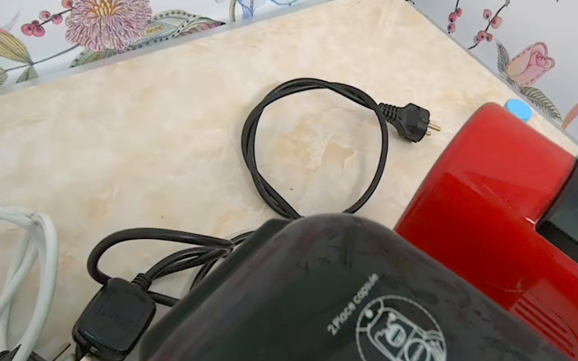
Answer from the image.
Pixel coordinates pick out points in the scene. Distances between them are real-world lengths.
Query: what is distance between pixel (476, 13) and pixel (532, 257)
Reply in plain English.
Result: 565 millimeters
Query: Estimate the distance from the camera to pixel (365, 175). Reply in plain English.
Result: Roughly 455 millimeters from the viewpoint.
Query: Tell me how far into the scene pixel (73, 104) sits, measured from the camera. Reply in plain English.
Result: Roughly 448 millimeters.
Query: Tell me the distance between pixel (517, 305) and pixel (514, 70). Reply in plain English.
Result: 531 millimeters
